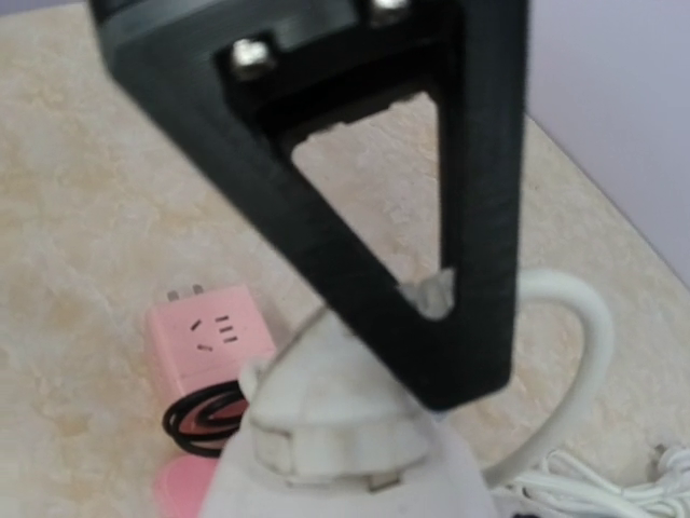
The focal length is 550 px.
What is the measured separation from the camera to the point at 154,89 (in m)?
0.07

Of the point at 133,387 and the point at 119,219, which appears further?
the point at 119,219

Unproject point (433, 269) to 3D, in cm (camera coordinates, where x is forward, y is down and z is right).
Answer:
(43.4, 0.8, 7.5)

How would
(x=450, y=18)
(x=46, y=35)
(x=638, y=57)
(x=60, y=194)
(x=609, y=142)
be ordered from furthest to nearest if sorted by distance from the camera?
(x=609, y=142), (x=638, y=57), (x=46, y=35), (x=60, y=194), (x=450, y=18)

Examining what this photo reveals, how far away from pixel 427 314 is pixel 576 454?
36.0 cm

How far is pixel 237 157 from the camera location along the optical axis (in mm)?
76

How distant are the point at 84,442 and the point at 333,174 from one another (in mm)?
283

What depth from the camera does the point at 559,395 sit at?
40.3cm

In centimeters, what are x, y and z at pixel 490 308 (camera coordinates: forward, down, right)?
(8.3, 0.7, 2.3)

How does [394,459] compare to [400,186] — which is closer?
[394,459]

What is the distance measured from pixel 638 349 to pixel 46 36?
612 mm

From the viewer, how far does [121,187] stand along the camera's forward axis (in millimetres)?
384

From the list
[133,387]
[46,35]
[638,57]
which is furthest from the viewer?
[638,57]

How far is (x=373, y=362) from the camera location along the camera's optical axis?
90 mm

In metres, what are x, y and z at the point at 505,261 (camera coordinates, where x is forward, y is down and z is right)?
(0.081, 0.000, 0.025)

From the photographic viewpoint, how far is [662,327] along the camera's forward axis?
1.602ft

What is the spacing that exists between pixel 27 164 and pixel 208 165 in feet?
1.19

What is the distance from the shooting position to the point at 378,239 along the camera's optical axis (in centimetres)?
43.3

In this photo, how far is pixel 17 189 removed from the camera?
1.162ft

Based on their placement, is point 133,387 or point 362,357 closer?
point 362,357

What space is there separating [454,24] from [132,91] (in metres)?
0.05

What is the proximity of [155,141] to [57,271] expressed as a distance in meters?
0.14

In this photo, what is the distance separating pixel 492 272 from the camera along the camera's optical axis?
81 millimetres
